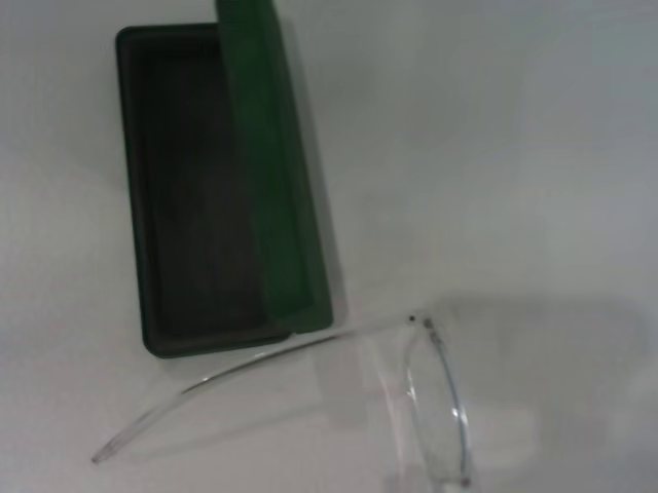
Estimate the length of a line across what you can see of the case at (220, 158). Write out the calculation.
Real span ≈ 16.9 cm
Opposite edges: (201, 24), (248, 347)
Span in pixels = √((248 − 201)² + (347 − 24)²) = 326 px
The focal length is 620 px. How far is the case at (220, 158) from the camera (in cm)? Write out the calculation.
Depth = focal length × real span ÷ span in pixels = 620 × 16.9 ÷ 326 = 32.1 cm
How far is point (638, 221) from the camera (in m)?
0.340
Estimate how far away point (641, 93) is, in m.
0.364
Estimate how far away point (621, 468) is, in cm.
30.2
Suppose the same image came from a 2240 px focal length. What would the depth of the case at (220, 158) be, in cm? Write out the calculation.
Depth = focal length × real span ÷ span in pixels = 2240 × 16.9 ÷ 326 = 116.1 cm
